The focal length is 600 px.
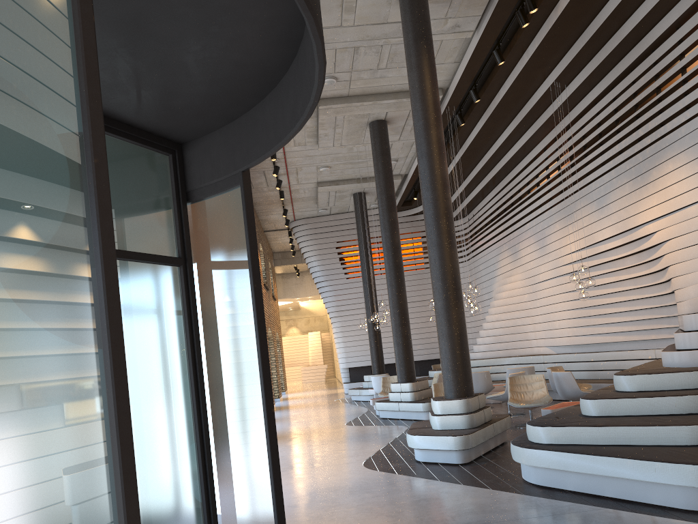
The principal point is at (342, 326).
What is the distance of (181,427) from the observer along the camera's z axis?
3274 millimetres

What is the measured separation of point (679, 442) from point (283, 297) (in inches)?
1137

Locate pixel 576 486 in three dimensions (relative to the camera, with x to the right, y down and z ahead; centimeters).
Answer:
(203, 138, 520)

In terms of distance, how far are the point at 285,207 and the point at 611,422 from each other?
48.8ft

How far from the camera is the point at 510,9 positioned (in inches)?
331

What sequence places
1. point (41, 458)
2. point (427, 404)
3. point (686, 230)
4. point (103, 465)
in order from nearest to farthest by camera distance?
point (41, 458), point (103, 465), point (686, 230), point (427, 404)

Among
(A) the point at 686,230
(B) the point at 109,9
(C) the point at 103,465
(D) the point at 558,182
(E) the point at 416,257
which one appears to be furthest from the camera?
(E) the point at 416,257

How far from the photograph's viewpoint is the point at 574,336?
43.1ft

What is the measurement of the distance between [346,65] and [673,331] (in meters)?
7.00

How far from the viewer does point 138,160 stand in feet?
10.6

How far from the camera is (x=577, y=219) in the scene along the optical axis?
11282 millimetres

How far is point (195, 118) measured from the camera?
3.14 meters

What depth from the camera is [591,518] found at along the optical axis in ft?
14.6

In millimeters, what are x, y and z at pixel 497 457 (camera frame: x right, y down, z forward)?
(1851, 1546, 7134)

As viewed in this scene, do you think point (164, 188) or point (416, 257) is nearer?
point (164, 188)

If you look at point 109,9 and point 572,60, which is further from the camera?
point 572,60

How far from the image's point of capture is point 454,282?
7540 mm

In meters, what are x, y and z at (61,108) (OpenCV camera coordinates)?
(-0.45, -0.35, 0.96)

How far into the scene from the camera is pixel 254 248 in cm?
323

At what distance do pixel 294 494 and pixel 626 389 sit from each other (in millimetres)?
3515

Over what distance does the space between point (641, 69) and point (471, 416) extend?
5.86 metres

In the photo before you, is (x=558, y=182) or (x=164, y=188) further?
(x=558, y=182)

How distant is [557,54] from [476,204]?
8448 millimetres
